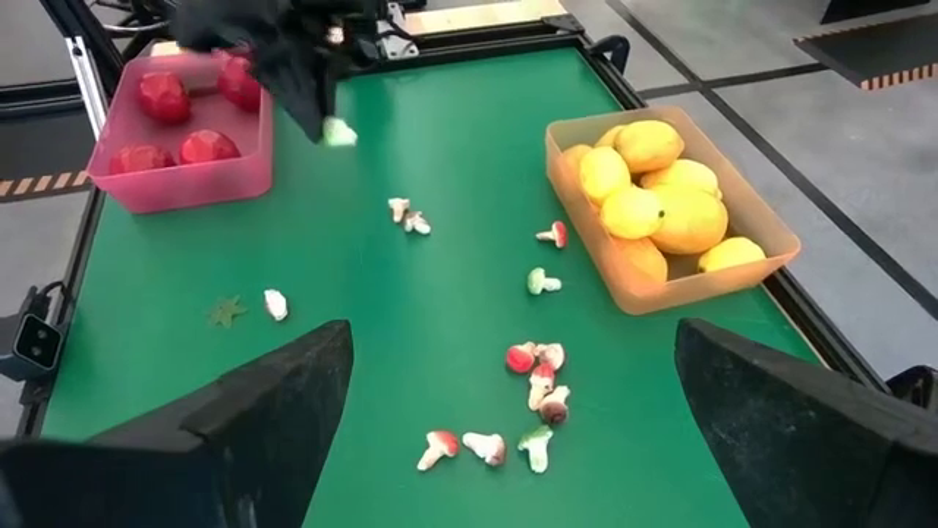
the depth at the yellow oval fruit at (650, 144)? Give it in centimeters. 53.0
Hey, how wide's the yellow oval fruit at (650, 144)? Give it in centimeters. 6.4
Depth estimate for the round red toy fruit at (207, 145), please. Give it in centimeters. 56.7
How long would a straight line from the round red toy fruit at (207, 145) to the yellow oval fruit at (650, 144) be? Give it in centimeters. 51.3
